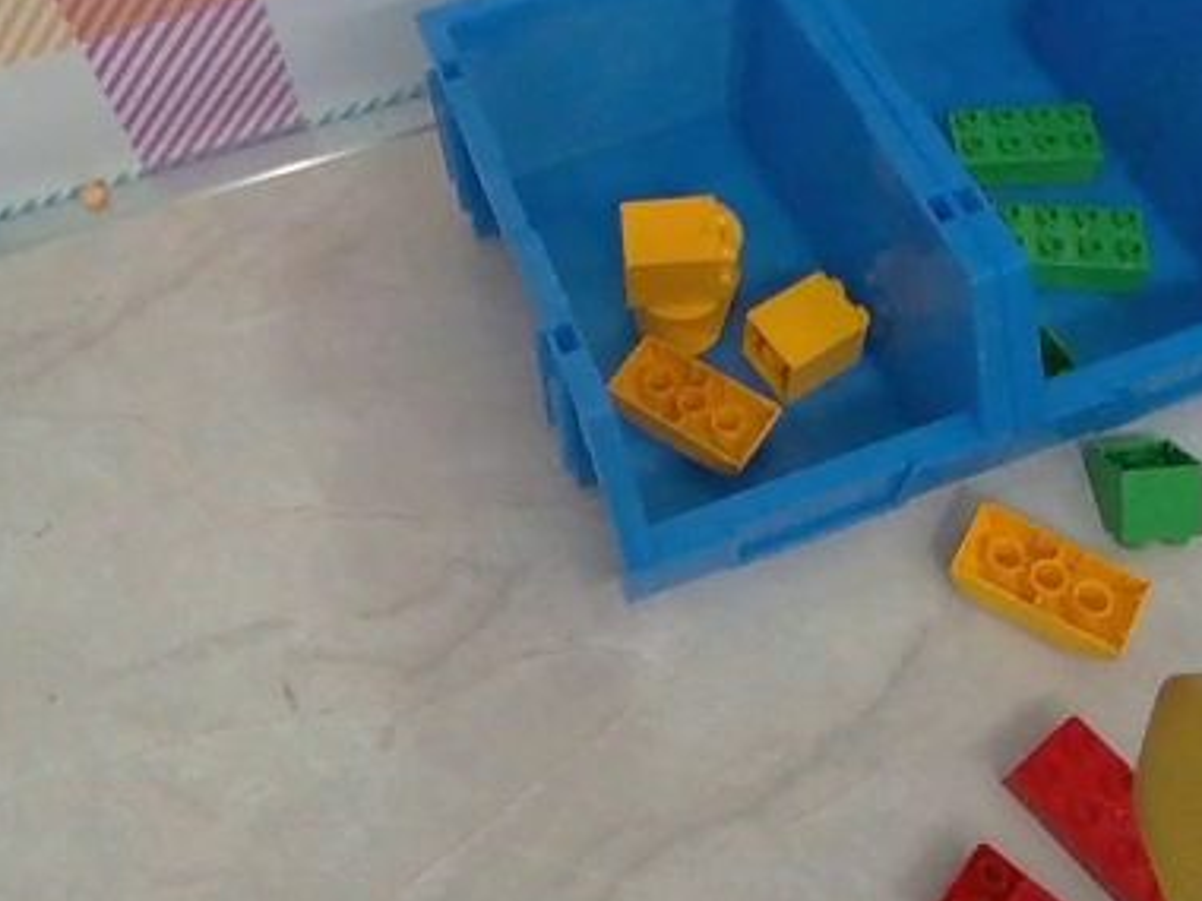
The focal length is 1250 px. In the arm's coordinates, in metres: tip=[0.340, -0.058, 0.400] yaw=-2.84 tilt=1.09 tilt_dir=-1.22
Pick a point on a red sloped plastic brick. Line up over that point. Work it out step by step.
Red sloped plastic brick: at (1073, 782)
Spot straight below the gripper: below the picture
Offset right in the picture: about 0.158 m
Offset up in the picture: about 0.083 m
Picture right, in the arm's axes = (cos(yaw), sin(yaw)) = (cos(-2.84), sin(-2.84)) = (-0.955, -0.297)
Picture up, in the arm's axes = (-sin(yaw), cos(yaw)) = (0.297, -0.955)
Move = offset right * picture right + offset up * picture up = 0.158 * (-0.955, -0.297) + 0.083 * (0.297, -0.955) = (-0.126, -0.126) m
Goal = tip + move = (0.340, -0.058) + (-0.126, -0.126) = (0.214, -0.184) m
Distance to move = sqrt((-0.126)^2 + (-0.126)^2) = 0.178 m
Already lined up (within 0.02 m)? 0.178 >= 0.02, so no
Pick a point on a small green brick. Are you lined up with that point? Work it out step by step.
Small green brick: at (1143, 478)
Spot straight below the gripper: below the picture
Offset right in the picture: about 0.207 m
Offset up in the picture: about 0.187 m
Picture right, in the arm's axes = (cos(yaw), sin(yaw)) = (cos(-2.84), sin(-2.84)) = (-0.955, -0.297)
Picture up, in the arm's axes = (-sin(yaw), cos(yaw)) = (0.297, -0.955)
Move = offset right * picture right + offset up * picture up = 0.207 * (-0.955, -0.297) + 0.187 * (0.297, -0.955) = (-0.142, -0.240) m
Goal = tip + move = (0.340, -0.058) + (-0.142, -0.240) = (0.198, -0.298) m
Distance to move = sqrt((-0.142)^2 + (-0.240)^2) = 0.279 m
Lined up (within 0.02 m)? 0.279 >= 0.02, so no
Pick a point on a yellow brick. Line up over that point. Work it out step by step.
Yellow brick: at (808, 336)
Spot straight below the gripper: below the picture
Offset right in the picture: about 0.091 m
Offset up in the picture: about 0.253 m
Picture right, in the arm's axes = (cos(yaw), sin(yaw)) = (cos(-2.84), sin(-2.84)) = (-0.955, -0.297)
Picture up, in the arm's axes = (-sin(yaw), cos(yaw)) = (0.297, -0.955)
Move = offset right * picture right + offset up * picture up = 0.091 * (-0.955, -0.297) + 0.253 * (0.297, -0.955) = (-0.012, -0.269) m
Goal = tip + move = (0.340, -0.058) + (-0.012, -0.269) = (0.328, -0.327) m
Distance to move = sqrt((-0.012)^2 + (-0.269)^2) = 0.269 m
Already lined up (within 0.02 m)? 0.269 >= 0.02, so no
